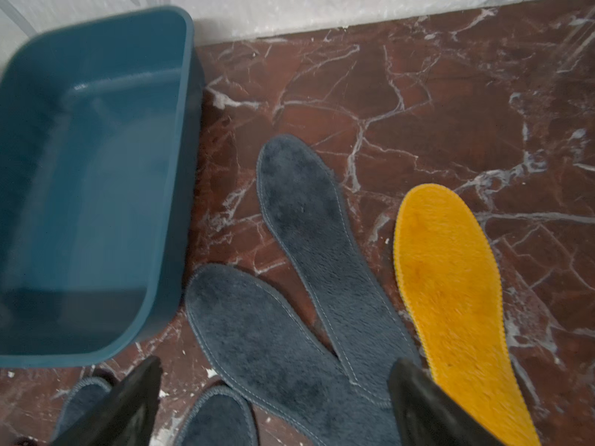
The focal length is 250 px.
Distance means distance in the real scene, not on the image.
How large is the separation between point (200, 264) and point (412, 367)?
0.212 meters

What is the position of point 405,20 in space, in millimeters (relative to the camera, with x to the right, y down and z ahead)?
(135, -241, 338)

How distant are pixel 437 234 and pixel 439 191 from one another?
0.131 feet

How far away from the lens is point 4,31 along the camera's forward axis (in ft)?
1.182

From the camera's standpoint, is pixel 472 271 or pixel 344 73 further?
pixel 344 73

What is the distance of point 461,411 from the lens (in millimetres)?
71

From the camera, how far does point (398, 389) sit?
0.300ft

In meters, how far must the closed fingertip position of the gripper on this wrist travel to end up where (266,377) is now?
0.135

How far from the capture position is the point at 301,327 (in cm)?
22.1

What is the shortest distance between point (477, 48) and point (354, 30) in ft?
0.472

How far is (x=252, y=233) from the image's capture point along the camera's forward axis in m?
0.257

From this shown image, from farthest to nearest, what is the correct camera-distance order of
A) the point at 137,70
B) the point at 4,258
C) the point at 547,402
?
the point at 137,70 → the point at 4,258 → the point at 547,402

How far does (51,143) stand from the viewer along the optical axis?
30.4 centimetres

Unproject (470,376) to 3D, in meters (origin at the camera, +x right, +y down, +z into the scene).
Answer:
(0.127, 0.106, 0.199)

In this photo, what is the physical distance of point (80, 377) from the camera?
223mm

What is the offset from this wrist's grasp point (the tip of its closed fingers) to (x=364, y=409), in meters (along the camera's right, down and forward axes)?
(0.059, 0.082, 0.104)

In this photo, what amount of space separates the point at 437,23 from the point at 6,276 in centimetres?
57.7

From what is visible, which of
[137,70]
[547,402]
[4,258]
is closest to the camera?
[547,402]

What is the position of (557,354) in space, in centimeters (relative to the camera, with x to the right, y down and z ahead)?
(19.4, 9.2, 20.9)

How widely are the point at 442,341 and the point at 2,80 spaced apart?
524 millimetres

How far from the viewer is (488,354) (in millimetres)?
202

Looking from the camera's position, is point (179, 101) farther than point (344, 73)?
No

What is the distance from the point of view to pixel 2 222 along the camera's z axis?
0.251m

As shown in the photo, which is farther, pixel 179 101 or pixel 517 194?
pixel 517 194

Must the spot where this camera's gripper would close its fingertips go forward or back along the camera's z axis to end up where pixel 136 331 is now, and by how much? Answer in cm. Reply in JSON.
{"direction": "forward", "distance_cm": 6.8}

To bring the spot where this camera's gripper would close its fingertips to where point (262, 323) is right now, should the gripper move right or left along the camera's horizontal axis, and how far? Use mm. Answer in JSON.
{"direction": "left", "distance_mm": 24}

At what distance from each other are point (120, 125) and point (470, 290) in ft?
1.379
